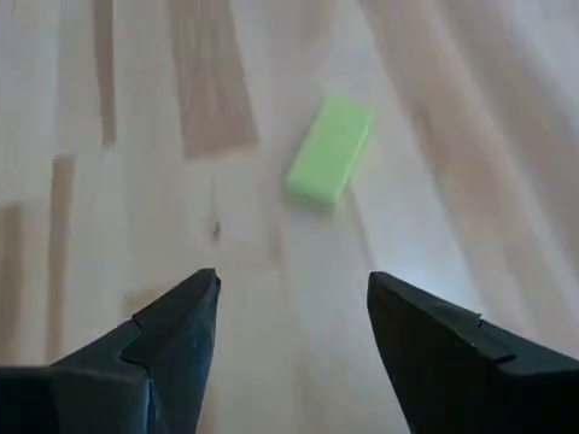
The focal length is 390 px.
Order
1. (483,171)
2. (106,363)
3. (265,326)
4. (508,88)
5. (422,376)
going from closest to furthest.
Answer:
(106,363), (422,376), (265,326), (483,171), (508,88)

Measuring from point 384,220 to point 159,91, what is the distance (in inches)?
6.66

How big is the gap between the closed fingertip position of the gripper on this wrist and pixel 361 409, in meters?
0.10

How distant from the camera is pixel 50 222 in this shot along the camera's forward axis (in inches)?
8.89

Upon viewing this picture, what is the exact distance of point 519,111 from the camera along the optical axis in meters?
0.23

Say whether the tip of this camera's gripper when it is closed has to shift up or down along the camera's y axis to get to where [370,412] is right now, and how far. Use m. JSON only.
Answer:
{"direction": "down", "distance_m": 0.068}

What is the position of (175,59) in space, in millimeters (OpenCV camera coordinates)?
(-80, -110, 271)

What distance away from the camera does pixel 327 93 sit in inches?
9.78

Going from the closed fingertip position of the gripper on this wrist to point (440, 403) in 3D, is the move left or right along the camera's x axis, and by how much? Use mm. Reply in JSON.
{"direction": "right", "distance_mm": 26}

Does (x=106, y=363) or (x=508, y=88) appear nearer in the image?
(x=106, y=363)

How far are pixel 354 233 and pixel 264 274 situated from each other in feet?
0.17

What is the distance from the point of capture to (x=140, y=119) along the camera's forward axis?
251 millimetres

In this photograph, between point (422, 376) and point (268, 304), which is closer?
point (422, 376)

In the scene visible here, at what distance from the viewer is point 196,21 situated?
28.4 cm

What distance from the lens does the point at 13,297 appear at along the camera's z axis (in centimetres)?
20.8

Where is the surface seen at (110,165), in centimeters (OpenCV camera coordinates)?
(-11.3, -3.2, 23.9)

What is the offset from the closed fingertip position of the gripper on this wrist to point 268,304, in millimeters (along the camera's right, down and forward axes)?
(-12, 25, 89)

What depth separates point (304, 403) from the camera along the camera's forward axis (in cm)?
18.0

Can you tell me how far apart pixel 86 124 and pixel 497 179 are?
0.828ft

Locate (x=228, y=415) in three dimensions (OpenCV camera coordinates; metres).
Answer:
(-0.028, 0.092, 0.179)

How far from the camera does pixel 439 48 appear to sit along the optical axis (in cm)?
25.6

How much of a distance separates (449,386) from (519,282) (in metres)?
0.15

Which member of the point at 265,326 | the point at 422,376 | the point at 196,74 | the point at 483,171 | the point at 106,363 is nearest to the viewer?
the point at 106,363

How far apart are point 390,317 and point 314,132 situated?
0.16m

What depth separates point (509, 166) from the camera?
0.723 ft

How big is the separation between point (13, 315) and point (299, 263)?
0.16 m

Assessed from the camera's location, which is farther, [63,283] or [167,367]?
[63,283]
